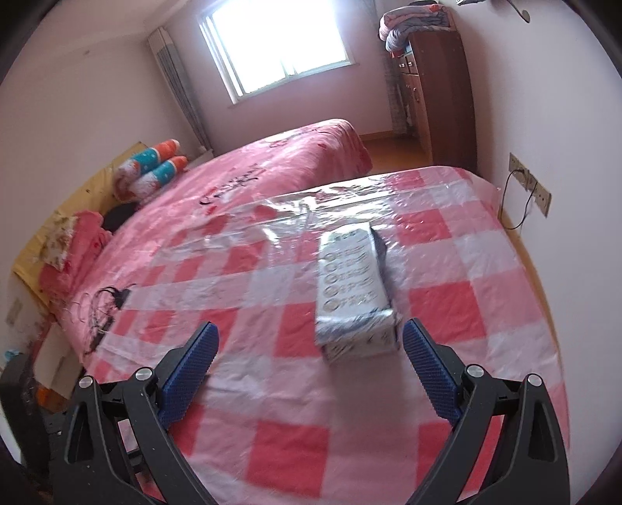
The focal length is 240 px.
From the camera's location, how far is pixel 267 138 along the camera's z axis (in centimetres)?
161.5

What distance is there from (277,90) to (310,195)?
8.026 feet

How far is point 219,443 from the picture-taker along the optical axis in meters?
0.136

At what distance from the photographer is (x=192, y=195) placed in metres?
1.092

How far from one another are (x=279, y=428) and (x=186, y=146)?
128.83 inches

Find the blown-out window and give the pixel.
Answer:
[286, 43]

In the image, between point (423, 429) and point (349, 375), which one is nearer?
point (423, 429)

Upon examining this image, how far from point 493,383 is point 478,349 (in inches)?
3.73

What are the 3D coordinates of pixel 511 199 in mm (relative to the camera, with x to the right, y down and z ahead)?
(886, -258, 774)

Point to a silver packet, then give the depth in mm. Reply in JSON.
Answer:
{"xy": [356, 288], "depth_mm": 174}

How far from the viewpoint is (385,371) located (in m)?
0.148

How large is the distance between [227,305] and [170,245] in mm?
300

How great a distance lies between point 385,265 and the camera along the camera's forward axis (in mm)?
218

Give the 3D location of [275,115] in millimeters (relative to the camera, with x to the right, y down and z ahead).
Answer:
(-413, -1569, 2310)

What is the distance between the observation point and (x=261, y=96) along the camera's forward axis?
2179mm

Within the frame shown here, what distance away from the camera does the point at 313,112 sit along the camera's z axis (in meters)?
2.203

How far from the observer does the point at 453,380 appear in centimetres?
6.5

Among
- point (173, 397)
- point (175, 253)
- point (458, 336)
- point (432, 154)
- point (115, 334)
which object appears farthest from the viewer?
point (432, 154)

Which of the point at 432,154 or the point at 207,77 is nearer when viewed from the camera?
the point at 432,154
